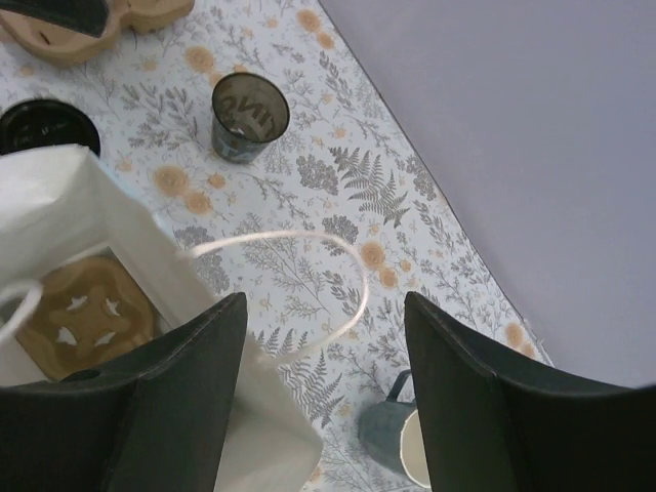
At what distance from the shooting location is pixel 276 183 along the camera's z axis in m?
0.547

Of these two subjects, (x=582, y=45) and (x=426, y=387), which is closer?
(x=426, y=387)

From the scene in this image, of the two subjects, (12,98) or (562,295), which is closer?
(12,98)

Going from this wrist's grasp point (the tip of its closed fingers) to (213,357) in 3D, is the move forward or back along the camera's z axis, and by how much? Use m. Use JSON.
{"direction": "back", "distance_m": 0.043}

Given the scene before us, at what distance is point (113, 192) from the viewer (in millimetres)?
226

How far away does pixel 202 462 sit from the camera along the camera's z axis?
0.098 m

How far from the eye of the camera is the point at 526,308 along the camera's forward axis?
0.682 meters

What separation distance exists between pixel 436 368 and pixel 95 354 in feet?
1.349

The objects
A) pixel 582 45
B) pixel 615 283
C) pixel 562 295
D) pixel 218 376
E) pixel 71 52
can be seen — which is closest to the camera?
pixel 218 376

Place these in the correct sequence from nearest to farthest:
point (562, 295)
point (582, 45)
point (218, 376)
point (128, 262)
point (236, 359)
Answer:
point (218, 376) < point (236, 359) < point (128, 262) < point (582, 45) < point (562, 295)

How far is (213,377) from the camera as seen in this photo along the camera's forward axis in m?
0.107

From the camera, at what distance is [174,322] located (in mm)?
381

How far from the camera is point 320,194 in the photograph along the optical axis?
0.573 m

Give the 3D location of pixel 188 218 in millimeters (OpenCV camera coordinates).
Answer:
(-170, -38, 486)

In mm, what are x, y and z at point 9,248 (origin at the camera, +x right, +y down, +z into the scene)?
(-196, -1, 245)

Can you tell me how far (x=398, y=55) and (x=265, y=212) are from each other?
12.86 inches

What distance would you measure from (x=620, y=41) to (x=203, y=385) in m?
0.532

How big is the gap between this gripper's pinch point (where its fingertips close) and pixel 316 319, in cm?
38.4

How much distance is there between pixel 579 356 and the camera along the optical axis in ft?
2.157

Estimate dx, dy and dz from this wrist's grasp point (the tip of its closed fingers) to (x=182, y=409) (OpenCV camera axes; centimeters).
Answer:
(-3.0, 1.5, -6.4)

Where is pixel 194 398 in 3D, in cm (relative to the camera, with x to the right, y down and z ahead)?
(-3.1, 3.4, 9.3)

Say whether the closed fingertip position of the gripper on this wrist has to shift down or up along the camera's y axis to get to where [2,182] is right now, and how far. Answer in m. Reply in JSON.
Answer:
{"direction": "up", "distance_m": 0.053}

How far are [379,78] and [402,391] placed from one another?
490 mm

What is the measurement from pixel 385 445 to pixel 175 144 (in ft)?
1.425

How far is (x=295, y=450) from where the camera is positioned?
0.766 feet

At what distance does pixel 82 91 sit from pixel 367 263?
1.367ft
